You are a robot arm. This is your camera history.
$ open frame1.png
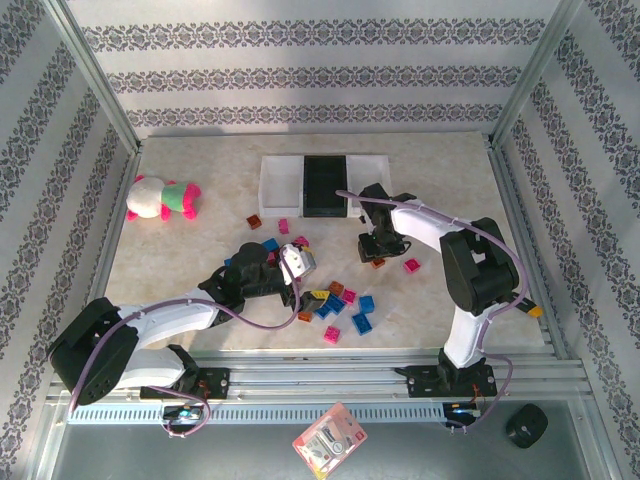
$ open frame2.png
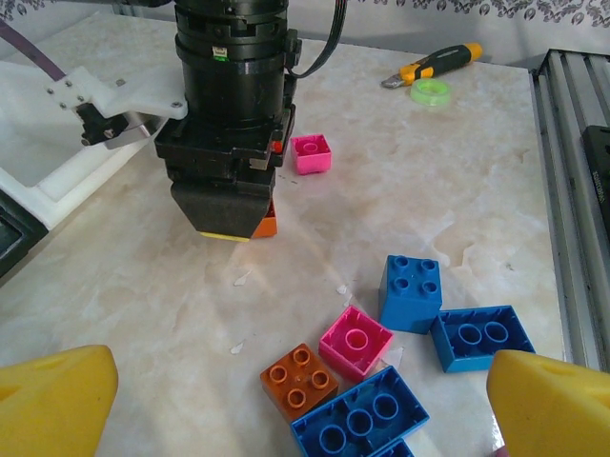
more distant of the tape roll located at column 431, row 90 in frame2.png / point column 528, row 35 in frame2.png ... point column 528, row 35 in frame2.png
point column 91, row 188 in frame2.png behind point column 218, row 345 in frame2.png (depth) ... 62 mm
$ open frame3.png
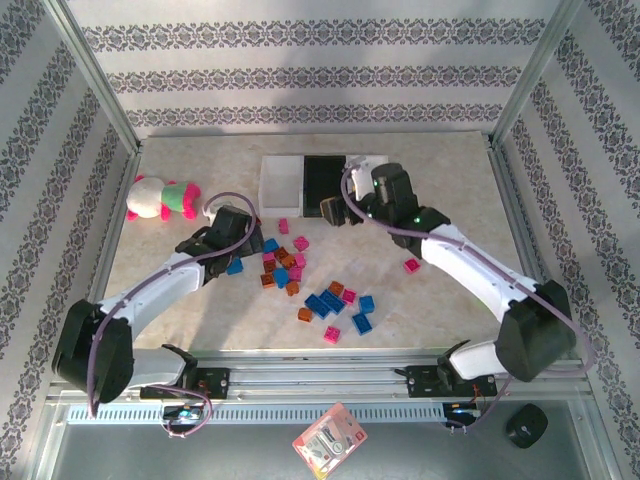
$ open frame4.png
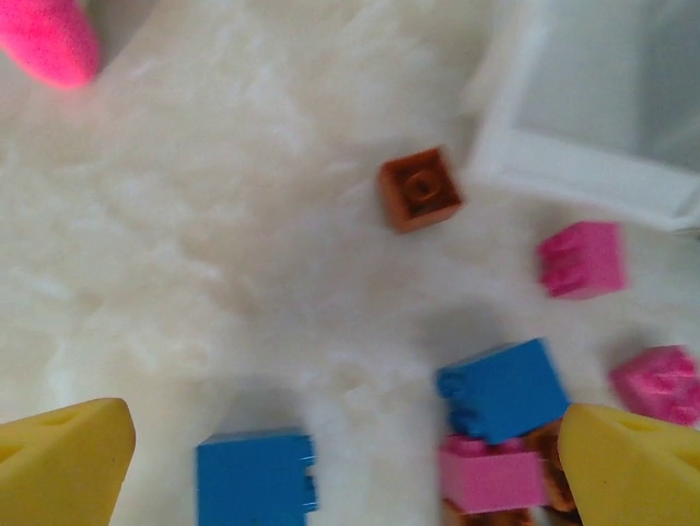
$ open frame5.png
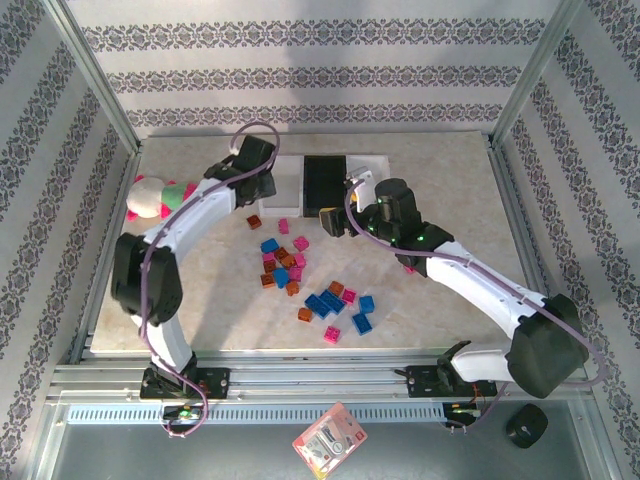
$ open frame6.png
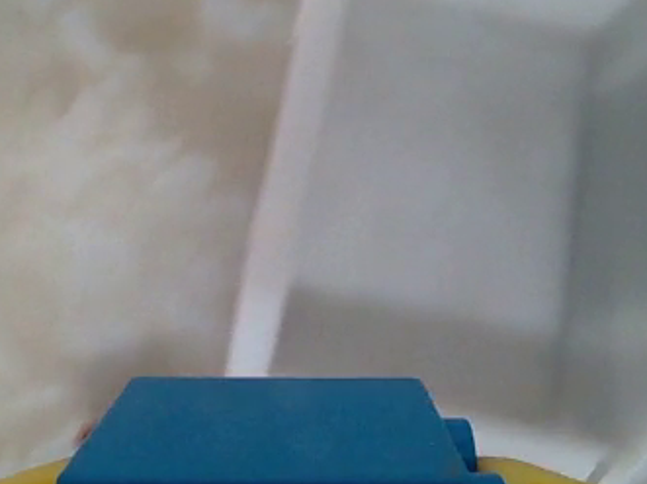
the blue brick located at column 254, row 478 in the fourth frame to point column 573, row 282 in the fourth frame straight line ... 160 mm
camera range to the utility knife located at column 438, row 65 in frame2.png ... 469 mm
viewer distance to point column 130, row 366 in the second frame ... 229 mm
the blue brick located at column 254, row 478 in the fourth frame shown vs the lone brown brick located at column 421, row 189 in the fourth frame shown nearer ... the blue brick
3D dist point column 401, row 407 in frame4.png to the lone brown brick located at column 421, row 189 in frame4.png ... 102 mm
